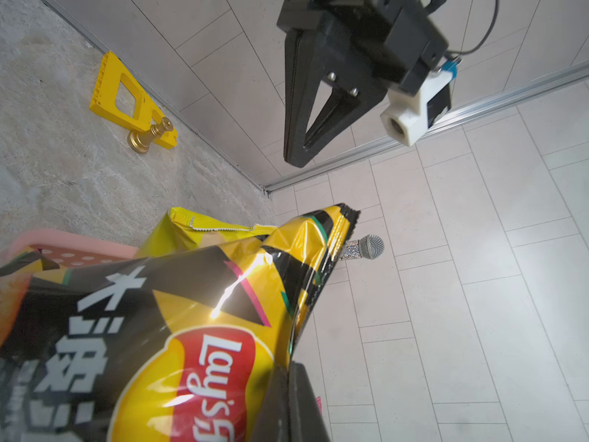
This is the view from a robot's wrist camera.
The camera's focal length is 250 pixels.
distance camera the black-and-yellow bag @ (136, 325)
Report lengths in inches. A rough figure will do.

3 inches.

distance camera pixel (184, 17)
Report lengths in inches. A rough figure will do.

16 inches.

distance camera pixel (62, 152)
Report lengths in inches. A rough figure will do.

11 inches.

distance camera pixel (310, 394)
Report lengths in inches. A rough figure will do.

3 inches.

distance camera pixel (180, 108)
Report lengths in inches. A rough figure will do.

21 inches.

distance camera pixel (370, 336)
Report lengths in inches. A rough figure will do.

25 inches.

